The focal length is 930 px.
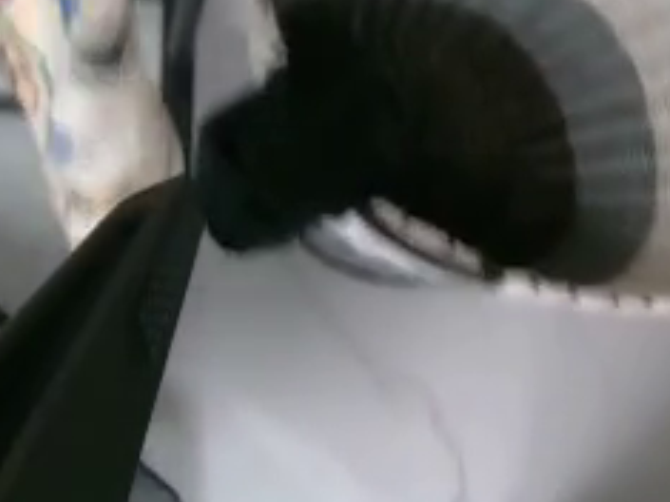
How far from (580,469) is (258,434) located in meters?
0.425

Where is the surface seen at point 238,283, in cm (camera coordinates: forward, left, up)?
(109.9, 10.7, -3.7)

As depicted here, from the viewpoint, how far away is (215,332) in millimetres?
1092

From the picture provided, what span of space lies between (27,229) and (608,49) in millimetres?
645

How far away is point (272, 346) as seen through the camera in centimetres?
110.4

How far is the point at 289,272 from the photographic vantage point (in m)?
1.115

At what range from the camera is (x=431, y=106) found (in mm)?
1128

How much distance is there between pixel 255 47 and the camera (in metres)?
0.689

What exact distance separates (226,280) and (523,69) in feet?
1.372

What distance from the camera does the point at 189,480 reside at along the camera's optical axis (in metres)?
1.077

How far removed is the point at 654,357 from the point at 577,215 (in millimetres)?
311

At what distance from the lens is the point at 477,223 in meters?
1.100

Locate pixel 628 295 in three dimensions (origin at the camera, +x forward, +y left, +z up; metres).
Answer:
(0.814, -0.267, -0.040)

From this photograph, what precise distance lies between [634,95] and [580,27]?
3.47 inches

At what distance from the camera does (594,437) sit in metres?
1.196

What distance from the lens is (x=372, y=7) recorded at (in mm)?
1012

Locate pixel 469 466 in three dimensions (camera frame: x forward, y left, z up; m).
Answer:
(1.155, -0.170, -0.269)

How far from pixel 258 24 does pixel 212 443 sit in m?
0.562
